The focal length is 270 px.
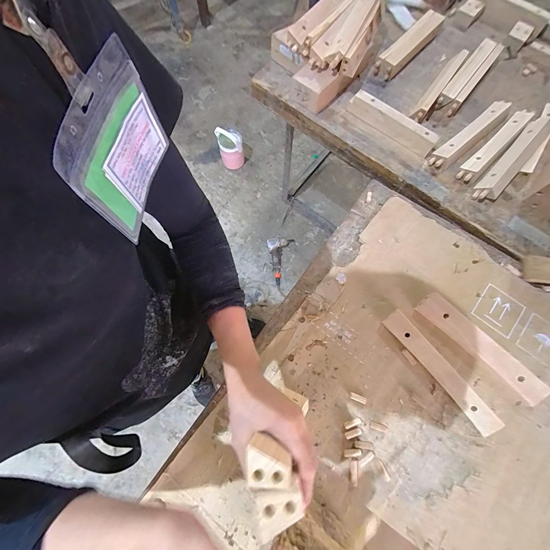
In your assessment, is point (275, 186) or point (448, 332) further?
point (275, 186)

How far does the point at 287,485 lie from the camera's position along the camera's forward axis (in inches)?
9.64

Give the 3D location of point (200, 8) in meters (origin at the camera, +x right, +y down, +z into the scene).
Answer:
(-0.483, -1.738, 1.792)

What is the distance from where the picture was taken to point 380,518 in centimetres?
44.8

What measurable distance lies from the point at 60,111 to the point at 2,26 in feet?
0.111

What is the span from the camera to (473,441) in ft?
1.572

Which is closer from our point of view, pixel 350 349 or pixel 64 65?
pixel 64 65

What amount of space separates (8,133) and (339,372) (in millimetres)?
516

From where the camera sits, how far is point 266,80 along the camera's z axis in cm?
73.4

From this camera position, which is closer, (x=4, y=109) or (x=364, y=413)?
(x=4, y=109)

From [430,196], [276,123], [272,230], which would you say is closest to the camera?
[430,196]

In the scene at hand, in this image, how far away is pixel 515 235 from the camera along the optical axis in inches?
23.68

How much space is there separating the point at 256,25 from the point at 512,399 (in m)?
2.342

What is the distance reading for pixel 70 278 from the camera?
0.571ft

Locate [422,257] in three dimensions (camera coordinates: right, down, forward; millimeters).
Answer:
(307, -36, 570)

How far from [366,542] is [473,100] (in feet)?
3.180

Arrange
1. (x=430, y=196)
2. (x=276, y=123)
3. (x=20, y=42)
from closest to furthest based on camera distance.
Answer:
(x=20, y=42) → (x=430, y=196) → (x=276, y=123)

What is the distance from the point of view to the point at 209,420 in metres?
0.486

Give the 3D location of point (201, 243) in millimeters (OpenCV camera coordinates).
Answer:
(-94, -40, 350)

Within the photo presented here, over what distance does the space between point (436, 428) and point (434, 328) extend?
0.175 m

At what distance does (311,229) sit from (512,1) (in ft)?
3.174

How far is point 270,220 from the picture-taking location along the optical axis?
1455mm

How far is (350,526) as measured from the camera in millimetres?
443
